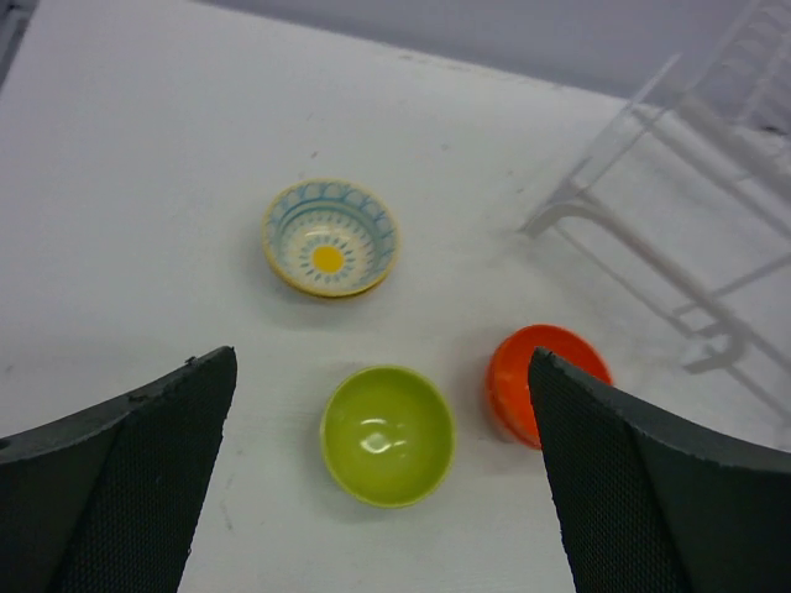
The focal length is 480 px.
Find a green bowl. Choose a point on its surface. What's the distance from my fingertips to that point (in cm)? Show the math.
Where the fingertips would meet: pixel (376, 380), depth: about 14.8 cm
Green bowl: pixel (386, 435), depth: about 42.0 cm
Ahead = object depth - fingertip depth = 42.0 - 14.8 = 27.2 cm
Right of the fingertips: about -0.7 cm
Down from the fingertips: about 9.3 cm
Straight-line distance = sqrt(ahead^2 + right^2 + down^2) = sqrt(27.2^2 + (-0.7)^2 + 9.3^2) = 28.8 cm
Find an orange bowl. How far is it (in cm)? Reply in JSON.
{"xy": [513, 384], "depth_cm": 46.7}
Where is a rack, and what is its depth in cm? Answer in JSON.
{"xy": [668, 210], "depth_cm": 66.1}
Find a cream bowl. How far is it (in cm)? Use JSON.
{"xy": [330, 239], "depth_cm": 47.8}
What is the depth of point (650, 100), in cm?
75.5
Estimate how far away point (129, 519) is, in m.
0.092
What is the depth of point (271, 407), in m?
0.420
